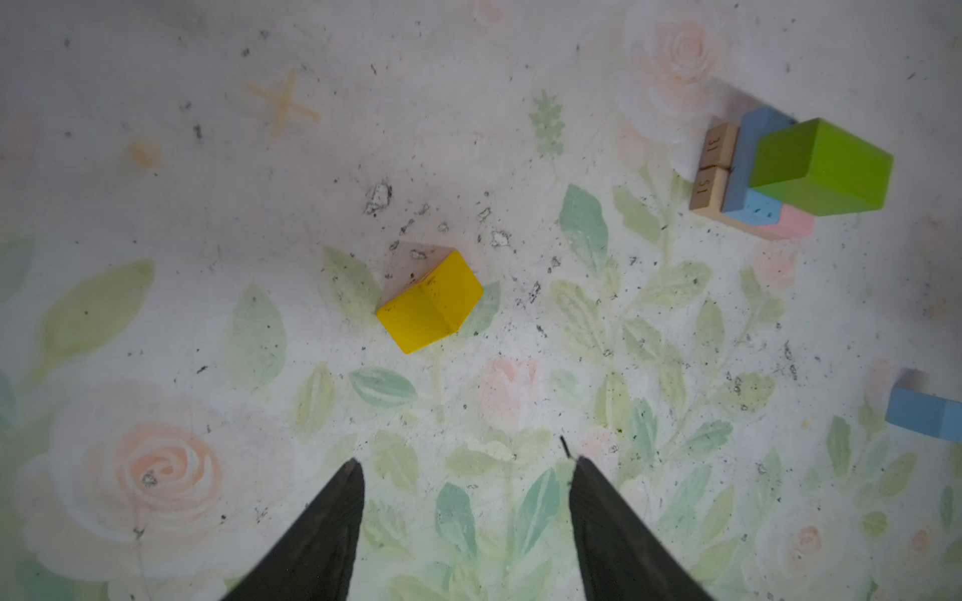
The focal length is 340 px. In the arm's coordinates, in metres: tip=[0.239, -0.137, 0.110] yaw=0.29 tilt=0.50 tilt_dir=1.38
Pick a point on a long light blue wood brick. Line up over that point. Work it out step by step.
Long light blue wood brick: pixel (744, 165)
Spot straight below the gripper: (423, 382)
Error right in the image ≈ 0.192 m
Error up in the image ≈ 0.117 m
Image right, in the arm's axes = (cos(yaw), sin(yaw)) = (cos(0.29), sin(0.29)) = (0.958, 0.286)
Image up, in the arm's axes = (-sin(yaw), cos(yaw)) = (-0.286, 0.958)
Move = error right × image right + error up × image up = 0.192 × (0.958, 0.286) + 0.117 × (-0.286, 0.958) = (0.150, 0.167) m
New position = tip + move = (0.239, -0.137) + (0.150, 0.167) = (0.389, 0.030) m
Distance to move = √(0.150² + 0.167²) = 0.224 m
Lined up before moving (within 0.02 m)? 0.224 ≥ 0.02, so no
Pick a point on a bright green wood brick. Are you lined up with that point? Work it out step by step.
Bright green wood brick: pixel (822, 167)
Spot straight below the gripper: (423, 382)
Error right in the image ≈ 0.200 m
Error up in the image ≈ 0.106 m
Image right, in the arm's axes = (cos(yaw), sin(yaw)) = (cos(0.29), sin(0.29)) = (0.958, 0.286)
Image up, in the arm's axes = (-sin(yaw), cos(yaw)) = (-0.286, 0.958)
Move = error right × image right + error up × image up = 0.200 × (0.958, 0.286) + 0.106 × (-0.286, 0.958) = (0.161, 0.159) m
New position = tip + move = (0.239, -0.137) + (0.161, 0.159) = (0.400, 0.022) m
Distance to move = √(0.161² + 0.159²) = 0.226 m
Lined up (within 0.02 m)? 0.226 ≥ 0.02, so no
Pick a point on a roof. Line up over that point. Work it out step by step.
Roof: pixel (430, 302)
Spot straight below the gripper: (423, 382)
Error right in the image ≈ 0.001 m
Error up in the image ≈ 0.044 m
Image right, in the arm's axes = (cos(yaw), sin(yaw)) = (cos(0.29), sin(0.29)) = (0.958, 0.286)
Image up, in the arm's axes = (-sin(yaw), cos(yaw)) = (-0.286, 0.958)
Move = error right × image right + error up × image up = 0.001 × (0.958, 0.286) + 0.044 × (-0.286, 0.958) = (-0.012, 0.042) m
New position = tip + move = (0.239, -0.137) + (-0.012, 0.042) = (0.227, -0.095) m
Distance to move = √((-0.012)² + 0.042²) = 0.044 m
Lined up before moving (within 0.02 m)? 0.044 ≥ 0.02, so no
